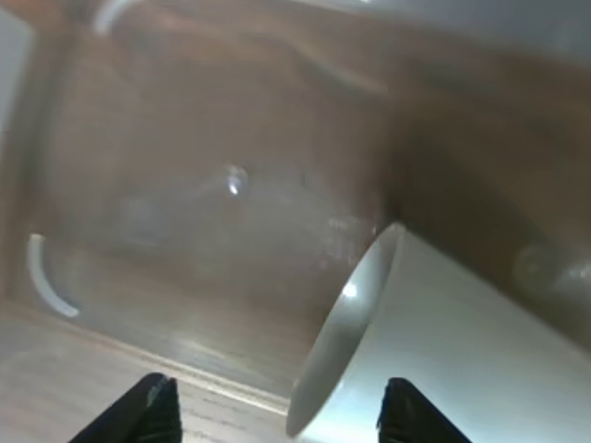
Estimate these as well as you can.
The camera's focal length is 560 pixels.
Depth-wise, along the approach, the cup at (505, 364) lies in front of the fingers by 5 cm.
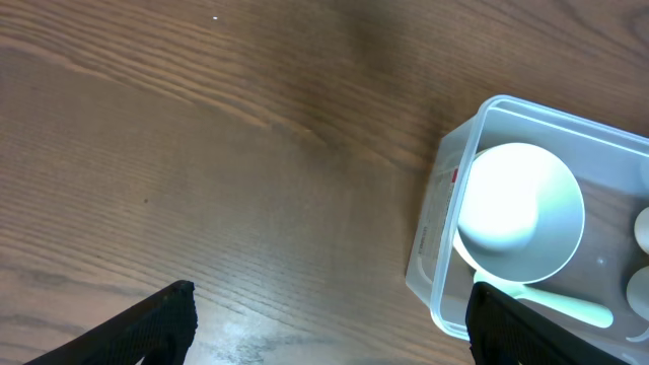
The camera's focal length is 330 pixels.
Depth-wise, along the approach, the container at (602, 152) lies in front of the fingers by 20 cm.
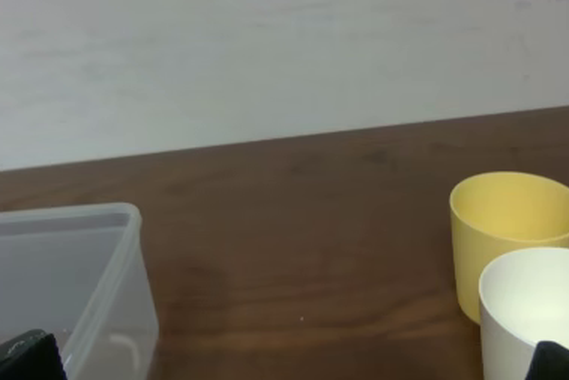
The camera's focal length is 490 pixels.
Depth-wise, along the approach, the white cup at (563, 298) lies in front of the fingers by 13 cm.
